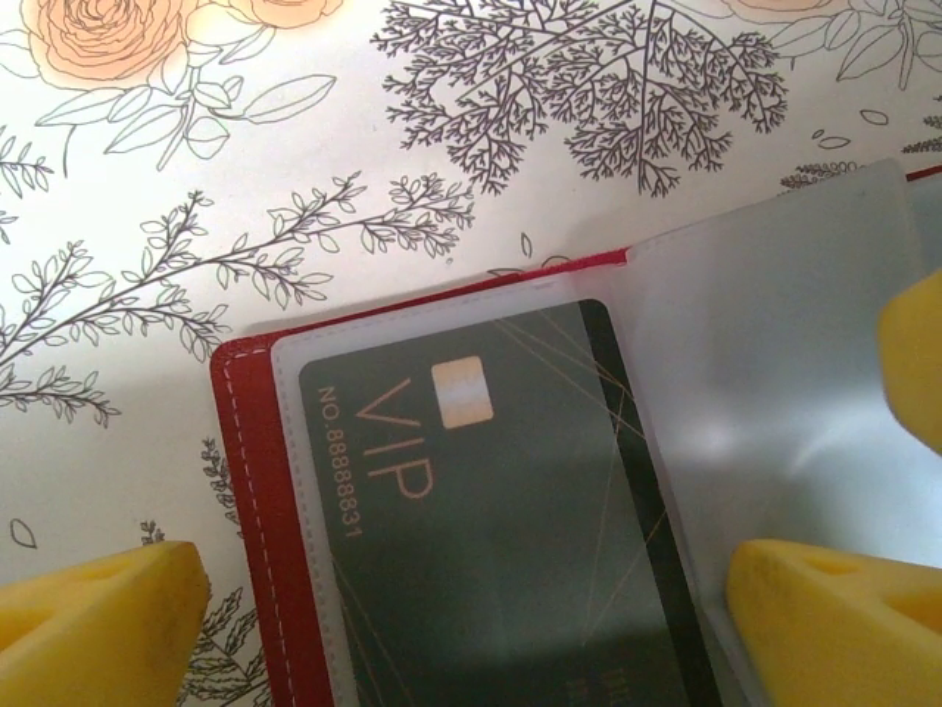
Compute the x-y correction (end-effector frame, no approach) needed to point the gripper at the red holder at pixel column 250, row 486. 0.041 m left / 0.008 m up
Move the end effector until it points at the dark card at pixel column 486, row 545 — how far in each direction, sideways and vertical? 0.000 m left / 0.005 m up
How much approach distance remains between the fingertips and the red holder at pixel column 250, row 486? 0.010 m
